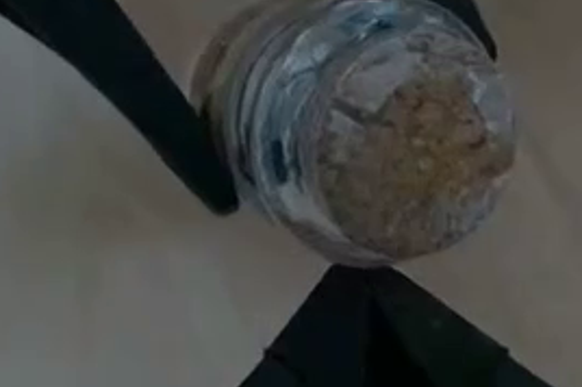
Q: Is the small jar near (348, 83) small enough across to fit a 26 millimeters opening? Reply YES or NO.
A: NO
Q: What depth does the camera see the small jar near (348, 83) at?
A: 0.097 meters, roughly.
